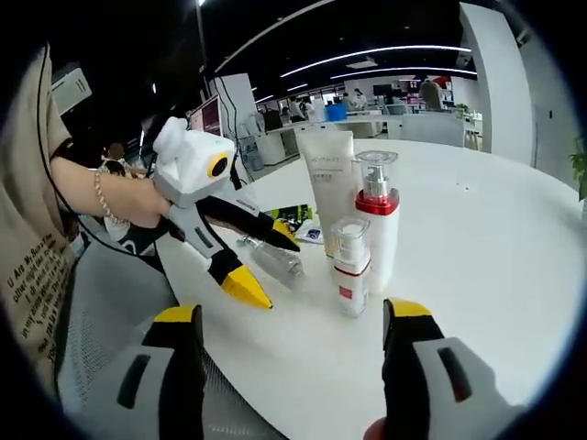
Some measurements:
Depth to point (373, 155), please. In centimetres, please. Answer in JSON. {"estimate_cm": 15.5}
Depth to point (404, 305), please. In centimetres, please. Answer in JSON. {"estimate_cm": 7.9}
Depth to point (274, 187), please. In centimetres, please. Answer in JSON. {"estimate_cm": 62.2}
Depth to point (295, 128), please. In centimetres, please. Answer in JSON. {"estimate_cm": 290.4}
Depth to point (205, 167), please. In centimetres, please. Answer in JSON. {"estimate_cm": 15.9}
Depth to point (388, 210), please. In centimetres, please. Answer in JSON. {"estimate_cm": 15.1}
